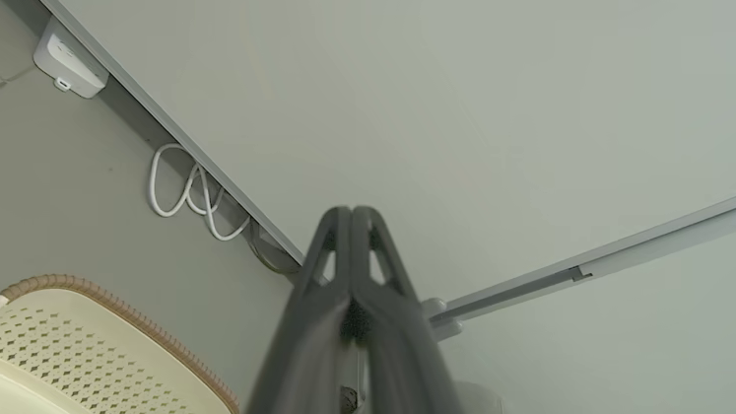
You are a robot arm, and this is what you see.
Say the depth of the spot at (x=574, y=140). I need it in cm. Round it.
roughly 71 cm
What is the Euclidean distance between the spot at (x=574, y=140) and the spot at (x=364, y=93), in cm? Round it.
roughly 32 cm
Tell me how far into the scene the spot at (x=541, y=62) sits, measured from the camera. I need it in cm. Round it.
roughly 64 cm
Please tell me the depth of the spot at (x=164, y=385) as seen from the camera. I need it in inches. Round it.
roughly 19 in
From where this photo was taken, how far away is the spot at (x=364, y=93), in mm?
roughly 675 mm
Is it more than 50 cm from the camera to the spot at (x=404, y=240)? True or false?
true
